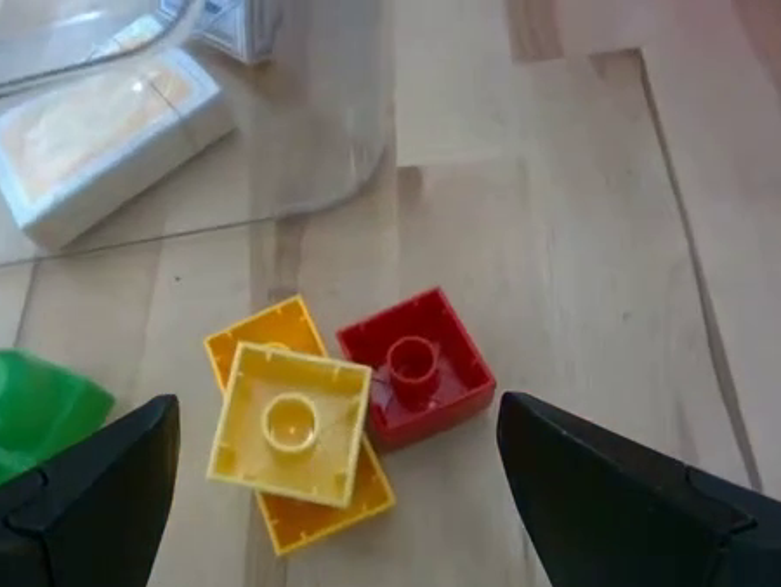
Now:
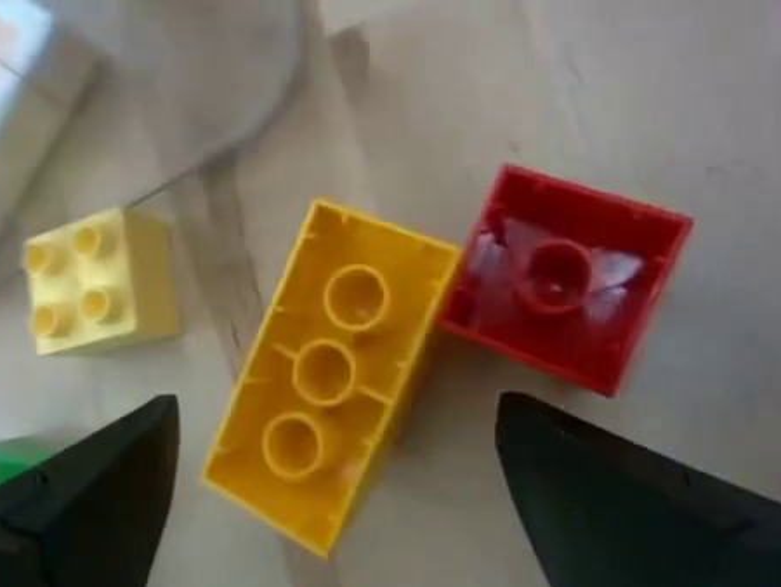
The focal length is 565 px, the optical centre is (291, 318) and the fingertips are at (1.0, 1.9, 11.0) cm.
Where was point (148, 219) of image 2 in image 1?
[231, 237]
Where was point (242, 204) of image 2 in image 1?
[302, 251]
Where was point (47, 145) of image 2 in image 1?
[170, 169]
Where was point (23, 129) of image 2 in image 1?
[162, 152]
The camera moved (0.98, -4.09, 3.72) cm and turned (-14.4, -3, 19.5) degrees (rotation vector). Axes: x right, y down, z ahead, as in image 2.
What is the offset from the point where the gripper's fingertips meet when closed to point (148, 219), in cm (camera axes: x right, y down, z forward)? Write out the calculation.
Same point in image 1: (231, 237)
Lens distortion: small
Without the rotation = (231, 237) rotated by (14.4, 3, -19.5) degrees = (207, 109)
Disparity in y = 109 - 219 = -110 px
Pixels from centre = 109 - 318 = -209 px
Depth = (focal length × move down - pixels from centre × move ahead) / disparity = (565 × (-4.09) - (-209) × 3.72) / (-110) = (-2310.85 - (-777.48)) / (-110) = -1533.37 / (-110) = 13.9 cm
Right of the camera = (x - centre x) × depth / focal length = (148 - 291) × 13.9 / 565 = -3.5 cm
Down from the camera = (y - centre y) × depth / focal length = (219 - 318) × 13.9 / 565 = -2.4 cm
Offset = (right, down, depth) - fingertips = (-3.5, -2.4, 13.9) - (1.0, 1.9, 11.0) = (-4.5, -4.3, 2.9) cm
Is that point where the fingertips would close? no
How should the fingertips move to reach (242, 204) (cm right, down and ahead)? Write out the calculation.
Same point in image 1: (302, 251)
Lens distortion: small
Without the rotation = (302, 251) rotated by (14.4, 3, -19.5) degrees = (283, 97)
Disparity in y = 97 - 204 = -107 px
Pixels from centre = 97 - 318 = -221 px
Depth = (focal length × move down - pixels from centre × move ahead) / disparity = (565 × (-4.09) - (-221) × 3.72) / (-107) = (-2310.85 - (-822.12)) / (-107) = -1488.73 / (-107) = 13.9 cm
Right of the camera = (x - centre x) × depth / focal length = (242 - 291) × 13.9 / 565 = -1.2 cm
Down from the camera = (y - centre y) × depth / focal length = (204 - 318) × 13.9 / 565 = -2.8 cm
Offset = (right, down, depth) - fingertips = (-1.2, -2.8, 13.9) - (1.0, 1.9, 11.0) = (-2.2, -4.7, 2.9) cm
Is that point where the fingertips would close? no
